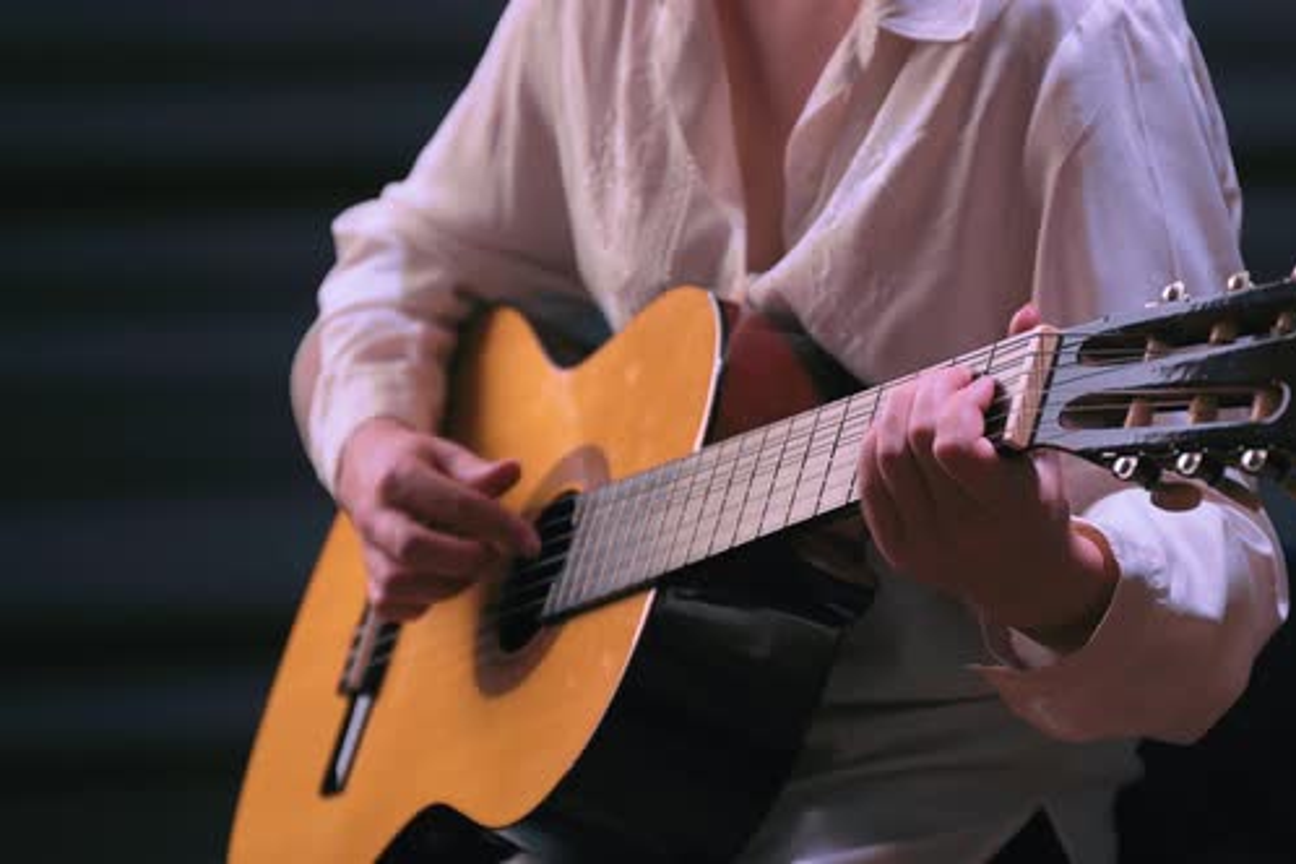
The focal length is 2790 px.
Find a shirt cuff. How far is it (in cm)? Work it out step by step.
Pixel: (1089, 667)
Opposite edges: (1029, 719), (1161, 550)
Size in pixels = sqrt((1161 - 1029)**2 + (719 - 550)**2) = 214 px
True size ~ 11.5 cm
Depth = focal length * true size / size in pixels = 2790 * 11.5 / 214 = 149.9 cm
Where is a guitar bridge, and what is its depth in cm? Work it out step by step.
Pixel: (357, 696)
Opposite edges: (331, 795), (378, 618)
Size in pixels = sqrt((378 - 331)**2 + (795 - 618)**2) = 183 px
True size ~ 12.7 cm
Depth = focal length * true size / size in pixels = 2790 * 12.7 / 183 = 193.6 cm
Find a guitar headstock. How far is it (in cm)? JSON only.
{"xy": [1234, 378], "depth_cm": 130.1}
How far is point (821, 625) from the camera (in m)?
1.603
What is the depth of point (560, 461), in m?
1.829
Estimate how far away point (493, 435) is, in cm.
195.9
